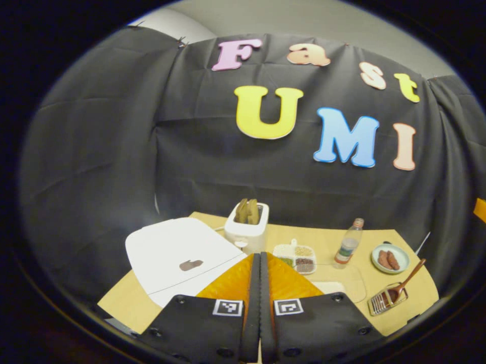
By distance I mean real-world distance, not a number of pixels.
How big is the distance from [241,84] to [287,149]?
47.9 centimetres

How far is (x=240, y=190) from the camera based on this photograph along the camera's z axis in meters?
0.89

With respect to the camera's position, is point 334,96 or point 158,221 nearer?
point 334,96

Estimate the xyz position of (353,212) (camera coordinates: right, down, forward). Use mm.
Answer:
(632, 202, 749)

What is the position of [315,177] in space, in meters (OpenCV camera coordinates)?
(0.372, -0.029, 0.769)

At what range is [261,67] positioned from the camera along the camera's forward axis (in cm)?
68.2

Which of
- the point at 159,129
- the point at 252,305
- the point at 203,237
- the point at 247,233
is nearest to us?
the point at 252,305

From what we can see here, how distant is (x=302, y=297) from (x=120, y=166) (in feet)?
3.09

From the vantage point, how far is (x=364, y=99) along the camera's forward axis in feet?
1.89

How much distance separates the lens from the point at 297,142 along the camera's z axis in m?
0.75

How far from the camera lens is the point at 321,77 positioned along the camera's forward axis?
2.018 feet

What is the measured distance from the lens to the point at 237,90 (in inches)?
29.21

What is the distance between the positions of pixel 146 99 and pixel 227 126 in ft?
1.81

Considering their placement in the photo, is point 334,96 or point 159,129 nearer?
point 334,96

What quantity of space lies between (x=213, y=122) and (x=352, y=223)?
3.397ft

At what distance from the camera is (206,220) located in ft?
2.86

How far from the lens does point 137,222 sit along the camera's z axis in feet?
2.65

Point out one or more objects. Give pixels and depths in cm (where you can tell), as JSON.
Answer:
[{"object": "wooden spoon", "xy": [414, 272]}, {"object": "light wooden table", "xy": [418, 298]}, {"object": "green plate", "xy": [390, 258]}, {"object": "white rice cooker", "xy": [175, 253]}, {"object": "small bottle", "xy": [348, 243], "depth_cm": 43.2}, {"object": "chopstick holder", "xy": [383, 300]}]
